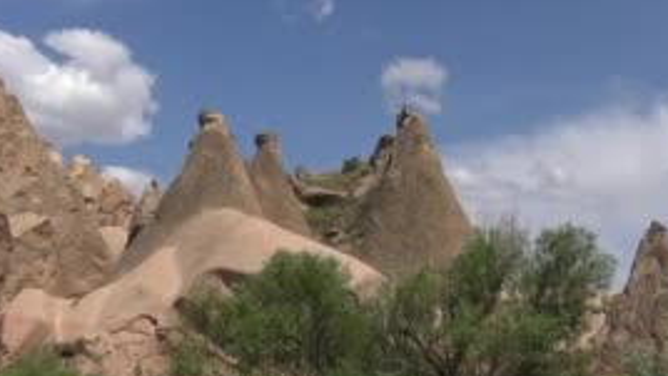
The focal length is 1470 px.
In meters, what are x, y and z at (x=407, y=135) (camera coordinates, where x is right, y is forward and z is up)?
(1.61, 32.25, 1.15)

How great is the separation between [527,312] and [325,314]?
323 centimetres

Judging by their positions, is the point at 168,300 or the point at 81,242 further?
the point at 81,242

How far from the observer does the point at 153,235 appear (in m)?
31.9

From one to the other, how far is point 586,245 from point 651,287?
7.89m

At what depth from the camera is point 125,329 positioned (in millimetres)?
29770

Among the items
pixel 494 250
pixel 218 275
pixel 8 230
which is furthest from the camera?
pixel 8 230

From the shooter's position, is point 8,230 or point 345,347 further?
point 8,230

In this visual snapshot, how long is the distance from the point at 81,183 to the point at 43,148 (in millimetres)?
8793

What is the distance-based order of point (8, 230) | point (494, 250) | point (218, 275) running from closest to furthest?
point (494, 250)
point (218, 275)
point (8, 230)

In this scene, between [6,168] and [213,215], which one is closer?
[213,215]

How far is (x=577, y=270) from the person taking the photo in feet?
64.4

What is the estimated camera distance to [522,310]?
62.7 ft

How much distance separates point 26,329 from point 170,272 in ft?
10.8

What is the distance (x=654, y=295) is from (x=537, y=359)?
8.60 meters

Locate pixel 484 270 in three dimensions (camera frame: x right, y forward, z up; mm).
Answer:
(2000, 19513, -1093)

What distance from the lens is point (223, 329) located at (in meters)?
21.7

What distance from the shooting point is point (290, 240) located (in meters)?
29.6

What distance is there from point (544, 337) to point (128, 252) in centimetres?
1601

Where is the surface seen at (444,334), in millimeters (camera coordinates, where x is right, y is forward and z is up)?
(1425, 18933, -1883)

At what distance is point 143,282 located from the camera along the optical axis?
3044cm

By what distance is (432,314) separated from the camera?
19230 millimetres

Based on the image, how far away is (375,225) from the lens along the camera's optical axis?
32207 millimetres
